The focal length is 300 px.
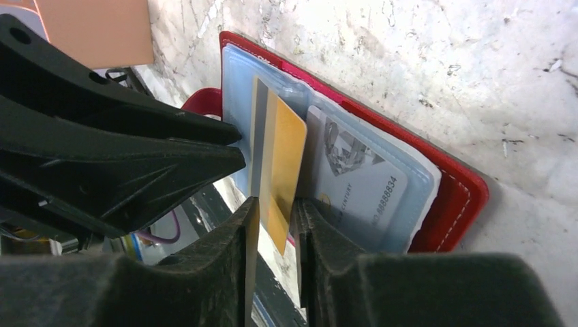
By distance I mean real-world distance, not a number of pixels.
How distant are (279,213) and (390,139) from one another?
3.16 inches

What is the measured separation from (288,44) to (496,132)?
93 mm

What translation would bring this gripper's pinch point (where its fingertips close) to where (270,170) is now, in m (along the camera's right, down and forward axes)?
(-0.004, -0.016, 0.006)

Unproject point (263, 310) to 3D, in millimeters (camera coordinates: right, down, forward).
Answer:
(-25, 132, 268)

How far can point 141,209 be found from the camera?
0.166 metres

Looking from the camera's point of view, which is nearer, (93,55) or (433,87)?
(433,87)

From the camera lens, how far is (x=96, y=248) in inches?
6.22

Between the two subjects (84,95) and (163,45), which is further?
(163,45)

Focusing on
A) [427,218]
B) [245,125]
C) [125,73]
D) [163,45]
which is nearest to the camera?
[427,218]

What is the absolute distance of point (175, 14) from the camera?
0.787 feet

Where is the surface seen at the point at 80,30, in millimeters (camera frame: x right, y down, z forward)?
(-196, -125, 272)

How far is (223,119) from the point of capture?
0.616 ft

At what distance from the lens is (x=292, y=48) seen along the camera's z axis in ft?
0.443

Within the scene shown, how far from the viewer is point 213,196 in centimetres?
29.5

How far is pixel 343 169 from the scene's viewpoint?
118mm

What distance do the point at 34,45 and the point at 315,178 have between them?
0.141m

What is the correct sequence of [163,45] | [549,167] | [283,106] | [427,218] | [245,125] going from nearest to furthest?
1. [549,167]
2. [427,218]
3. [283,106]
4. [245,125]
5. [163,45]

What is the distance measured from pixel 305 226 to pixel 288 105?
0.187 ft

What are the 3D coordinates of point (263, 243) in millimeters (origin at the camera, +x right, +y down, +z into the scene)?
(-21, 60, 226)

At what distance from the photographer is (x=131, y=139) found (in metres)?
0.139

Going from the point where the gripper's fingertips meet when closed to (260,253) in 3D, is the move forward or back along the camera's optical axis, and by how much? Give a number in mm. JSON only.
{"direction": "forward", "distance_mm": 86}

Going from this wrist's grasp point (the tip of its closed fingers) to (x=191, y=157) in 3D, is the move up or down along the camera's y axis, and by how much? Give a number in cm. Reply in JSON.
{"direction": "up", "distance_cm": 2.3}

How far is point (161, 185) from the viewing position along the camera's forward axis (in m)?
0.159

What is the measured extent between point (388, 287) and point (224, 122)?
0.525 ft

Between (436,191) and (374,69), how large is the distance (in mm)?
46

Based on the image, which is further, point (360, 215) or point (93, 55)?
point (93, 55)

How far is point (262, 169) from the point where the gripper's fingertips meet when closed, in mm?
24
